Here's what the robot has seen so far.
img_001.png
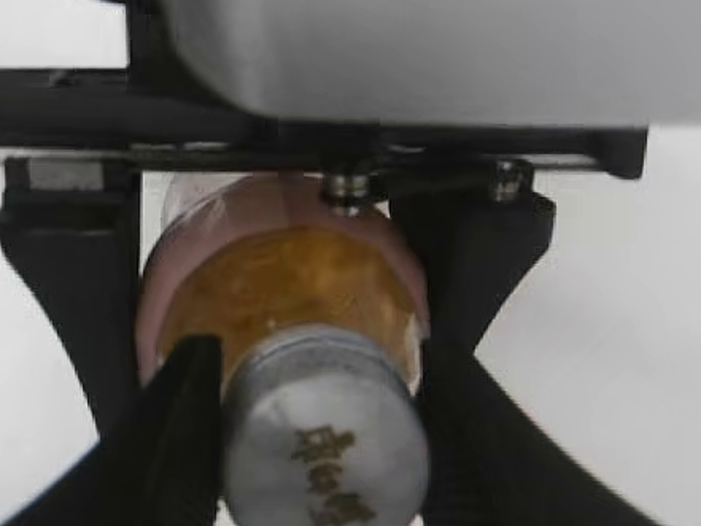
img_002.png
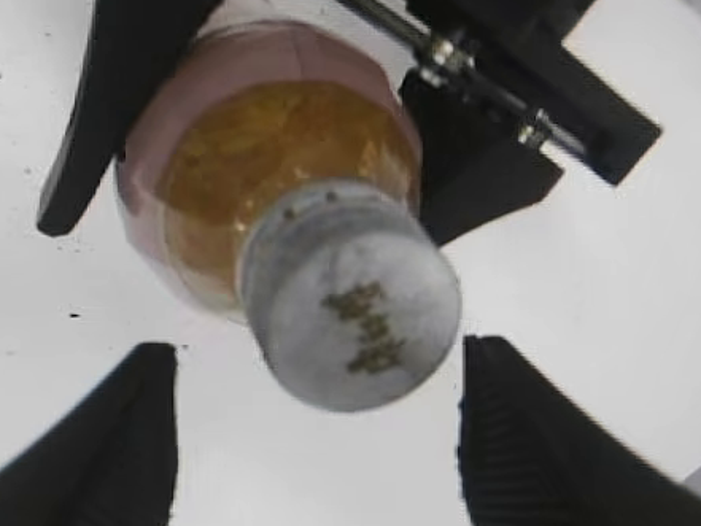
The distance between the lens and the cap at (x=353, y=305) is 9.9 centimetres.
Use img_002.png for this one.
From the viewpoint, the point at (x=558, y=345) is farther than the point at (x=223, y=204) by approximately 28.8 centimetres.
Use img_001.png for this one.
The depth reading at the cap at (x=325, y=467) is 9.9 centimetres.
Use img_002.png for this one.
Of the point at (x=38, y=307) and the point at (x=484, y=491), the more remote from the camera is the point at (x=38, y=307).
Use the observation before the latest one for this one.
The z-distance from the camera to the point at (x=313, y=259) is 13.3 centimetres.
